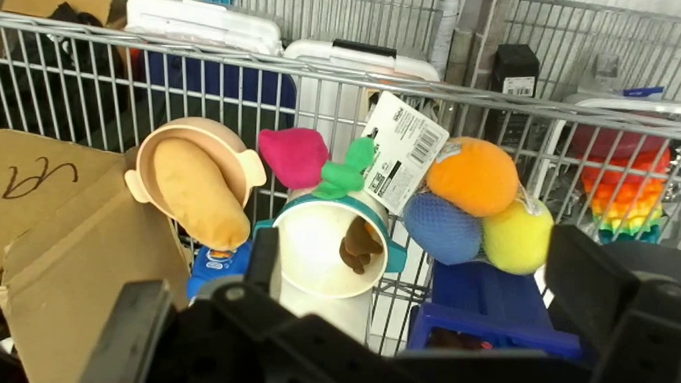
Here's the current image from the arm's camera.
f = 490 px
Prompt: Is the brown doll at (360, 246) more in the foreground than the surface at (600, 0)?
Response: Yes

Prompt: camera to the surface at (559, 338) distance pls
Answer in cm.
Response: Approximately 42.2 cm

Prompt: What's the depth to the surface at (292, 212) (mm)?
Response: Approximately 519 mm

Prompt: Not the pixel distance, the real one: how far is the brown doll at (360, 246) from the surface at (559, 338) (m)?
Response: Approximately 0.209 m

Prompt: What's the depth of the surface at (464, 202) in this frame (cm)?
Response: Approximately 44.8 cm

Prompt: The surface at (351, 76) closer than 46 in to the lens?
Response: Yes

